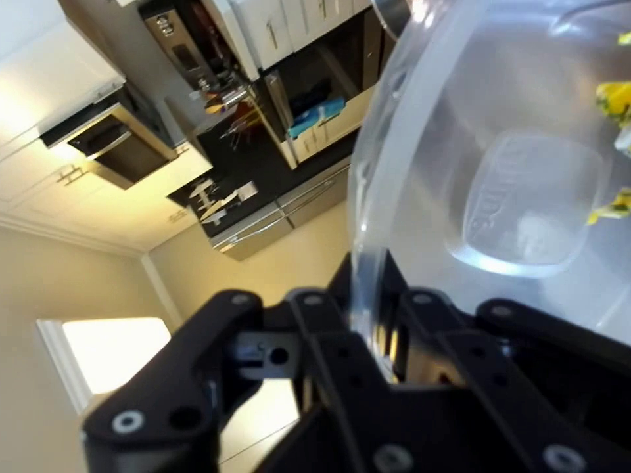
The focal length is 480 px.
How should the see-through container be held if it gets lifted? Grip its rim firmly but gently and keep it level so nothing inside spills out.
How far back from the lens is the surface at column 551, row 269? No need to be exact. The camera is 8 in from the surface at column 551, row 269.
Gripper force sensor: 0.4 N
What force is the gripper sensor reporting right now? The gripper force sensor reports 0.4 N.
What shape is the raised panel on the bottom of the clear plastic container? A square with rounded corners.
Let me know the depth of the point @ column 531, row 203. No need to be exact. Around 8 in.
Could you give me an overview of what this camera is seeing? This is a tilted view of a kitchen, with pale cabinets, a dark countertop and appliances in the background. Up close, black gripper parts meet the edge of a clear plastic container with some yellow items in it. A bright window is at the lower left.
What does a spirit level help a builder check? It shows whether a surface is perfectly horizontal or vertical.
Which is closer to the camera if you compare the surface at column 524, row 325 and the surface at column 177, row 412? The closer one is the surface at column 177, row 412.
